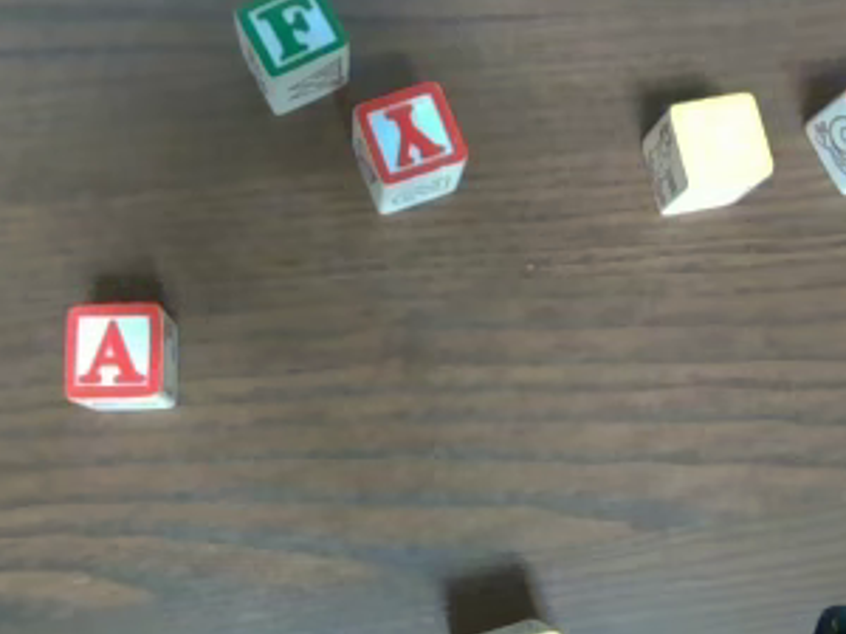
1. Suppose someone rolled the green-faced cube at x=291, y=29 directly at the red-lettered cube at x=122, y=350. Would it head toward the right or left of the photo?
left
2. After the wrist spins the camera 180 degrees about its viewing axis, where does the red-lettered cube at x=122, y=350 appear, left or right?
right
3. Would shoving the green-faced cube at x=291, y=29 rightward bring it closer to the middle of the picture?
yes
